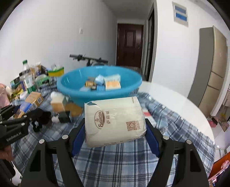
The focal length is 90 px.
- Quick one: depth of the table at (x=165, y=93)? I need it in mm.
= 442
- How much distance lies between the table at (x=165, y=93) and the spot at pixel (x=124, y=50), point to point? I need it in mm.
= 3961
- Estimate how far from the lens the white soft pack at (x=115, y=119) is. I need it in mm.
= 103
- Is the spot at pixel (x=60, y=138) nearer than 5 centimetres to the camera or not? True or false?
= false
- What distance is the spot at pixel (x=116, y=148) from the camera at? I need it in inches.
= 7.3
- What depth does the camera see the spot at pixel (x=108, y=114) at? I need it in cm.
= 10.6
